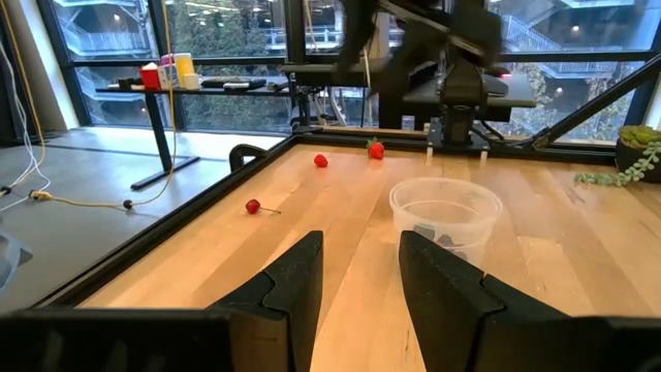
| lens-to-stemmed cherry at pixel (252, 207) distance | 1.6 ft |
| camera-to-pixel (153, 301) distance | 1.1 ft |
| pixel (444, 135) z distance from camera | 2.3 ft |
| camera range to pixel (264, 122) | 10.7 ft |
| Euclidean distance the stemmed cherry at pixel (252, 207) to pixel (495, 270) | 1.1 ft |
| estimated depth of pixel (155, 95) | 7.4 ft |
